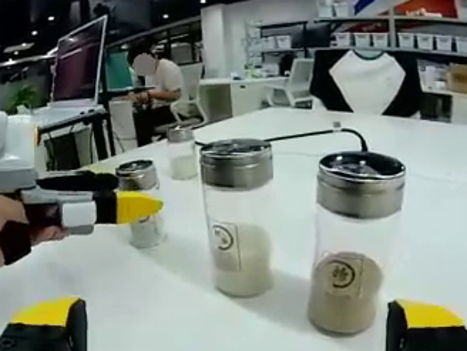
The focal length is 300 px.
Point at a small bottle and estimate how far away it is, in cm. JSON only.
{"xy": [180, 137], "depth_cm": 48.2}
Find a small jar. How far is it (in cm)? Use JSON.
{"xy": [360, 184], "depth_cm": 14.6}
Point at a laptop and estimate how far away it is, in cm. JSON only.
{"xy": [79, 56], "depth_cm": 73.5}
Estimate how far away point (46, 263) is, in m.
0.279
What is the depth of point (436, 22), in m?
3.567
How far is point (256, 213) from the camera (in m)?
0.212
